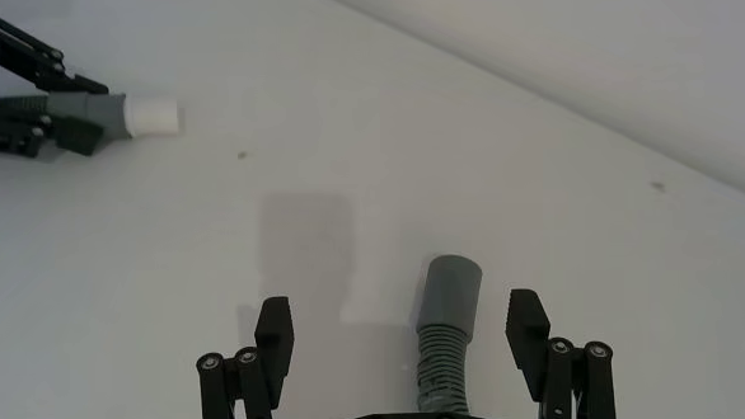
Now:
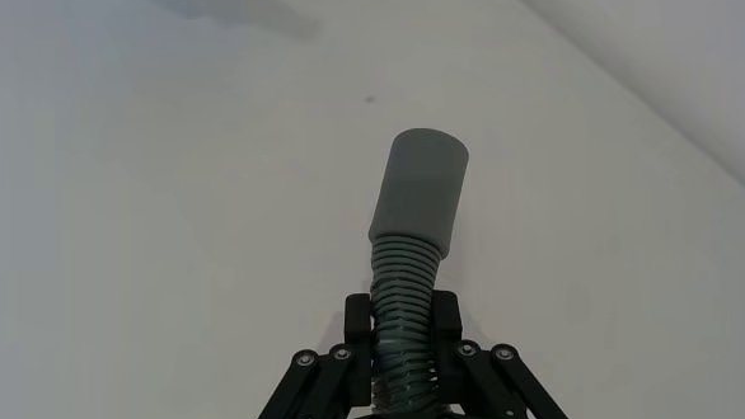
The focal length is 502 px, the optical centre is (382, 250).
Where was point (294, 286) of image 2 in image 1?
hidden
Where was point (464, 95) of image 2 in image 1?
[314, 122]
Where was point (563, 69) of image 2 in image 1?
[395, 67]
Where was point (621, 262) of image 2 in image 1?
[508, 233]
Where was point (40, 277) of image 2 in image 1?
out of view
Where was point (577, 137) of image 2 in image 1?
[431, 130]
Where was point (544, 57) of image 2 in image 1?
[374, 61]
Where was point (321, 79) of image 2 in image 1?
[163, 151]
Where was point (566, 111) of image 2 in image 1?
[412, 107]
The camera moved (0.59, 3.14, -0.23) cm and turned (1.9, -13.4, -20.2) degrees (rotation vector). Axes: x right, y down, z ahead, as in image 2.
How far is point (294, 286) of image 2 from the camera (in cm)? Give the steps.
Same point in image 1: hidden, so can't triangulate
Depth ≈ 25.4 cm
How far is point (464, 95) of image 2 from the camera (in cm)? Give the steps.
Same point in image 1: (314, 122)
Lens distortion: small
Corrected for the turn = (314, 122) rotated by (-1.9, 13.4, 20.2) degrees = (475, 144)
Parallax in y = 144 - 95 = 49 px
Pixels from centre = 144 - 250 = -106 px
Depth = (focal length * move down - pixels from centre * move ahead) / parallax = (502 * 3.14 - (-106) * (-0.23)) / 49 = (1576.28 - 24.38) / 49 = 1551.9 / 49 = 31.7 cm
